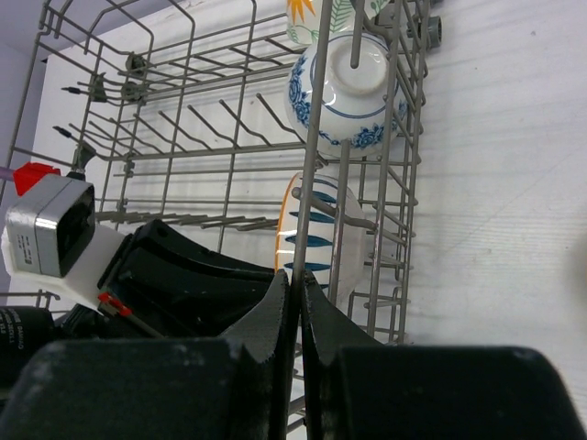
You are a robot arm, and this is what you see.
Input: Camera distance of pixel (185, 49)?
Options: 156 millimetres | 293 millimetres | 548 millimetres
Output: 548 millimetres
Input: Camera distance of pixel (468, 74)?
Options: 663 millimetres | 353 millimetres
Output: 353 millimetres
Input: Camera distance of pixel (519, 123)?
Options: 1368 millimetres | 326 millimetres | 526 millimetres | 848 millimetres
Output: 326 millimetres
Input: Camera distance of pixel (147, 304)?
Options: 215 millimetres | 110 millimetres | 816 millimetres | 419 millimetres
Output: 215 millimetres
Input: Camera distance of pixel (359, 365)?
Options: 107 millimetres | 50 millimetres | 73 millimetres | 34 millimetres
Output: 34 millimetres
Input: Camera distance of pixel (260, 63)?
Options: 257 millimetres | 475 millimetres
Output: 475 millimetres
